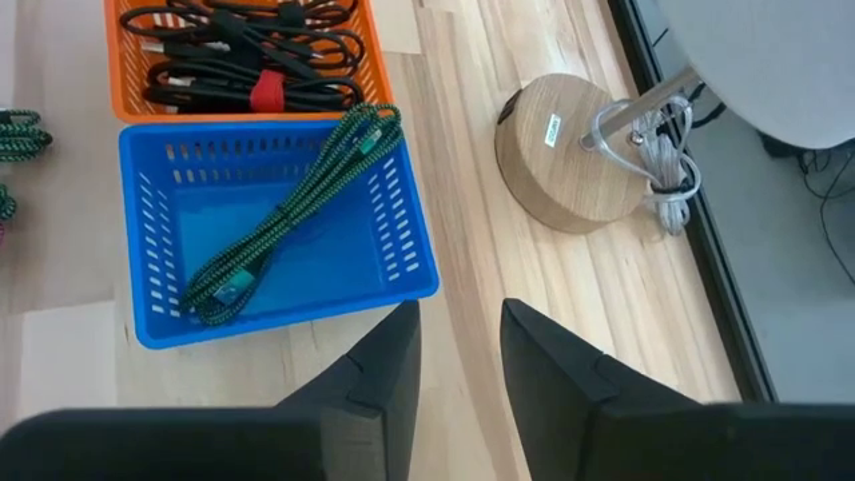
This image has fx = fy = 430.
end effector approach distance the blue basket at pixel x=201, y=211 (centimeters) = 16
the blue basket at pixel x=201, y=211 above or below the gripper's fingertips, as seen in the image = above
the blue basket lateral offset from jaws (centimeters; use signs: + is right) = -15
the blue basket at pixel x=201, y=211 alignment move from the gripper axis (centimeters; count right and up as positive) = [-15, -2]
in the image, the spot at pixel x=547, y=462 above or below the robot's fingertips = below
